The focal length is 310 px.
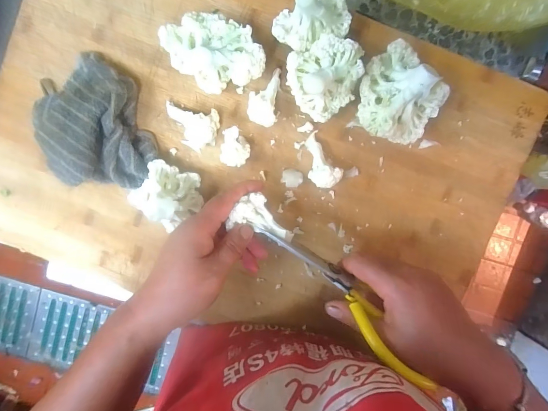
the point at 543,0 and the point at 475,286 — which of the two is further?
the point at 475,286

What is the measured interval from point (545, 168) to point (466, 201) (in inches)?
17.84

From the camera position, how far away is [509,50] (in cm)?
34.5

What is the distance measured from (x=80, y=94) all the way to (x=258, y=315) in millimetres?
316

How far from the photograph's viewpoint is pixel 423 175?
35.6 centimetres

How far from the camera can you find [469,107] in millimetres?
343

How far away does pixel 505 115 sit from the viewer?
34.4cm

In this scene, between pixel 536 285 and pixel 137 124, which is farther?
pixel 536 285

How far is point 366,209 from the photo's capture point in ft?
1.183

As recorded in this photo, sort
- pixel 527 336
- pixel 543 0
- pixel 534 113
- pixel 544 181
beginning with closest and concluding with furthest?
pixel 543 0
pixel 534 113
pixel 544 181
pixel 527 336

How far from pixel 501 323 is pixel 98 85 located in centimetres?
147.2

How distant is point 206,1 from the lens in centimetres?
34.6

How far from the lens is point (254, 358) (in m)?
0.276

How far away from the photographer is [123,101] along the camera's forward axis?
331 mm

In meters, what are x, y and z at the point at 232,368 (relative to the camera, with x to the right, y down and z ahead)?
(-0.035, 0.139, 0.272)

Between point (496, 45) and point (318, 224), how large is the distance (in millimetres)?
289

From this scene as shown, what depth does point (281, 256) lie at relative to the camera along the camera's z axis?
370mm

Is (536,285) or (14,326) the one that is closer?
(536,285)

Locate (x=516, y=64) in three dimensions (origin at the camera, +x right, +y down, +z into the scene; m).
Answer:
(0.276, -0.161, 0.344)

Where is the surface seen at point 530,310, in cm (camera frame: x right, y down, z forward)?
(94.6, 38.7, 114.5)

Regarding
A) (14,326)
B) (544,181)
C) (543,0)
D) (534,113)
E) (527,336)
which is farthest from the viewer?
(14,326)

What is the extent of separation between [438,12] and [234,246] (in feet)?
0.936

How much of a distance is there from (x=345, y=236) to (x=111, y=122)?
0.285 m
